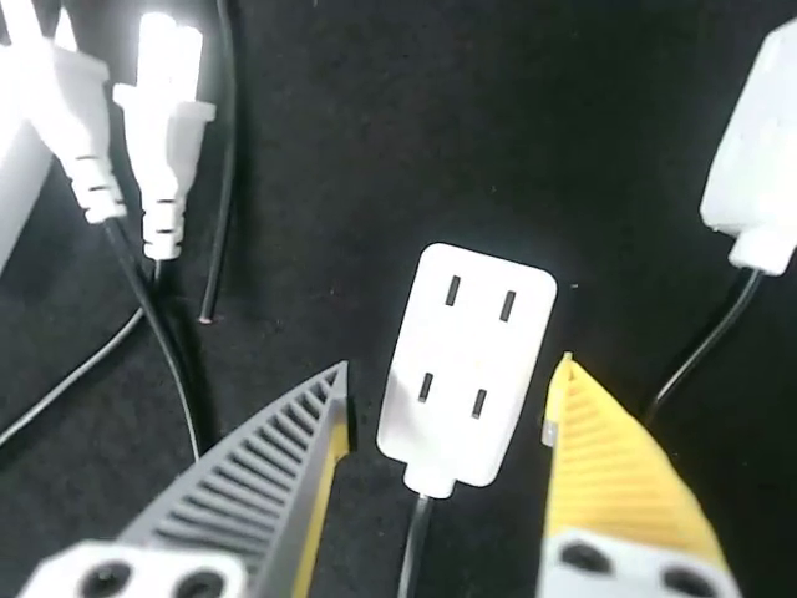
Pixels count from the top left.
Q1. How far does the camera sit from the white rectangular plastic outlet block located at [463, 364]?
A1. About 11.9 centimetres.

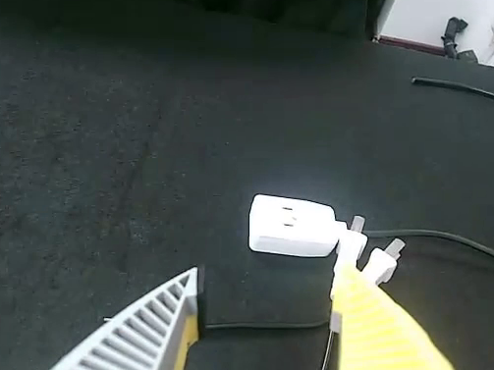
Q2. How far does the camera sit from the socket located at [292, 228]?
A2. About 25.1 centimetres.

